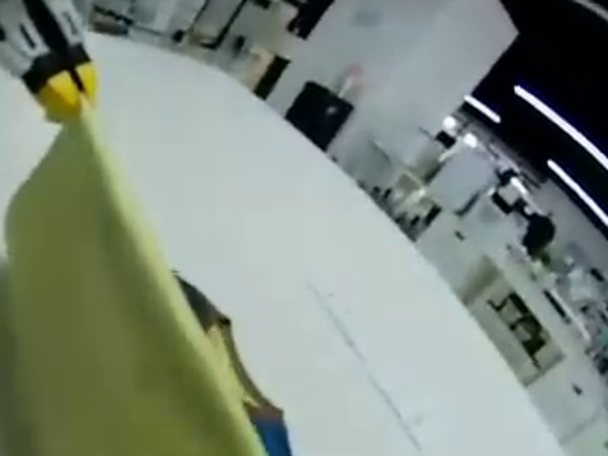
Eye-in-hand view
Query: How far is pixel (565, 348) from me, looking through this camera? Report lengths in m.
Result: Somewhere near 1.849 m.
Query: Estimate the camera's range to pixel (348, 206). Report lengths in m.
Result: Approximately 1.018 m.
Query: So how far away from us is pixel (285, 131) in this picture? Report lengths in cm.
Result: Maybe 133.4 cm.
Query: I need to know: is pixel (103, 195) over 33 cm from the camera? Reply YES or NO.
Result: NO
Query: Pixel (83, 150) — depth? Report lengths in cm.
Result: Approximately 22.2 cm.
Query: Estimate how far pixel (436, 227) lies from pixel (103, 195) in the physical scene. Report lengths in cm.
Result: Approximately 243.3 cm.
